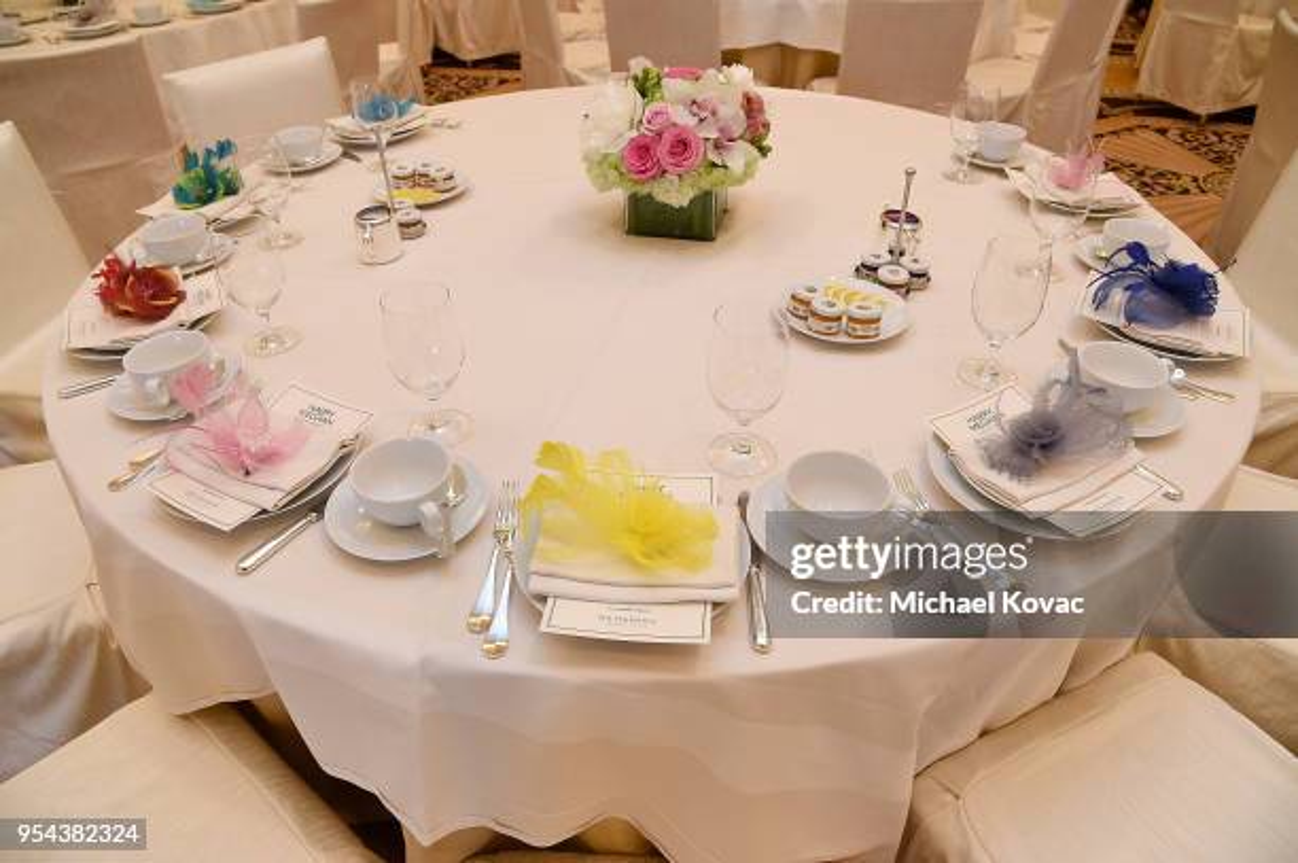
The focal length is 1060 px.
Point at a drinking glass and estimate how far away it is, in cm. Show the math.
Pixel: (745, 382)
Edge pixels: (741, 476), (749, 302)
Size in the image = √((749 - 741)² + (476 - 302)²) = 174 px
Physical size ≈ 20.1 cm
Distance from the camera = focal length × physical size / size in the image = 1060 × 20.1 / 174 = 122.4 cm
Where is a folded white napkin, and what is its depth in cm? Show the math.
Pixel: (643, 582)
Edge pixels: (529, 588), (737, 567)
Size in the image = √((737 - 529)² + (588 - 567)²) = 209 px
Physical size ≈ 20.9 cm
Distance from the camera = focal length × physical size / size in the image = 1060 × 20.9 / 209 = 106.0 cm
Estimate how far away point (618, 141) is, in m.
1.66
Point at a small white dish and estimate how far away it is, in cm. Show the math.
Pixel: (397, 539)
Edge pixels: (325, 533), (486, 507)
Size in the image = √((486 - 325)² + (533 - 507)²) = 163 px
Physical size ≈ 17.7 cm
Distance from the camera = focal length × physical size / size in the image = 1060 × 17.7 / 163 = 115.1 cm
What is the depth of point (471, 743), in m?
1.08
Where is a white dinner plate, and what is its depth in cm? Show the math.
Pixel: (539, 601)
Edge pixels: (501, 569), (747, 565)
Size in the image = √((747 - 501)² + (569 - 565)²) = 246 px
Physical size ≈ 25.8 cm
Distance from the camera = focal length × physical size / size in the image = 1060 × 25.8 / 246 = 111.2 cm
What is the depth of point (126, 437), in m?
1.31
